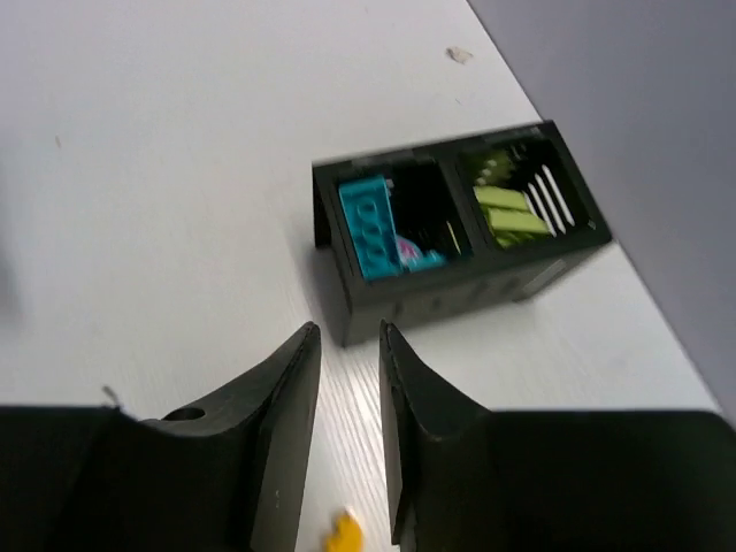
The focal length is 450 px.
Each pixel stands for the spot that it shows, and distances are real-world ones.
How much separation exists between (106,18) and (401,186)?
0.41 metres

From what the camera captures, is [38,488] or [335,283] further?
[335,283]

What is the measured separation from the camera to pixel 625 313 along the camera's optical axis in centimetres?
43.7

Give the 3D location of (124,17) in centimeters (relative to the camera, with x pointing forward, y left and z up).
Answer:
(49.6, 27.2, 29.6)

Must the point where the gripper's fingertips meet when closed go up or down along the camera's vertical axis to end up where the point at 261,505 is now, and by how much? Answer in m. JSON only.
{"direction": "down", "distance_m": 0.019}

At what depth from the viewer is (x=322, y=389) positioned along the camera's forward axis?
1.255ft

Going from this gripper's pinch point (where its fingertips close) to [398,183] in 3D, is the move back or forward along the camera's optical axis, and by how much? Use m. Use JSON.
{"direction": "forward", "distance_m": 0.184}

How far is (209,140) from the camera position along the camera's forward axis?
1.489 ft

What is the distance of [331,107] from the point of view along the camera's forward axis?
0.48 m

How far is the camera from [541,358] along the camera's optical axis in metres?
0.41

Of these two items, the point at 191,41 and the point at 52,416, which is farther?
the point at 191,41

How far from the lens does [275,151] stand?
45.8cm

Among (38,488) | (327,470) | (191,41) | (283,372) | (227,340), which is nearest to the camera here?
(38,488)

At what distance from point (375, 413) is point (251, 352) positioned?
118 mm

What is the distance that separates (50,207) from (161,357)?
18.2cm

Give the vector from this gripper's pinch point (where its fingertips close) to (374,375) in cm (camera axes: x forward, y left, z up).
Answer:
(24.2, -1.1, -6.4)

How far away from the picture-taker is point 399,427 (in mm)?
71

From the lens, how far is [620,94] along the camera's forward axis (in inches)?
16.00

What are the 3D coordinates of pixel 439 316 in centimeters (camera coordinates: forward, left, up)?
(38.6, -6.1, -2.9)

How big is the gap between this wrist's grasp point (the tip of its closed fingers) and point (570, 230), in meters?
0.23

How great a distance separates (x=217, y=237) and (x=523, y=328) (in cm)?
29.8

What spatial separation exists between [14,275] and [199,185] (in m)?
0.17

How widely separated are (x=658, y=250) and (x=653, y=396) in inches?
5.36

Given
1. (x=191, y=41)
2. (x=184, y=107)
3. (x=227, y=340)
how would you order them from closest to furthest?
(x=227, y=340)
(x=184, y=107)
(x=191, y=41)

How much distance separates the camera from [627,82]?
1.299 feet

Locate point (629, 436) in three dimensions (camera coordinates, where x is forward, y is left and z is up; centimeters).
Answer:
(3.3, -1.9, -1.1)

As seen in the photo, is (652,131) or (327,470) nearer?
(327,470)
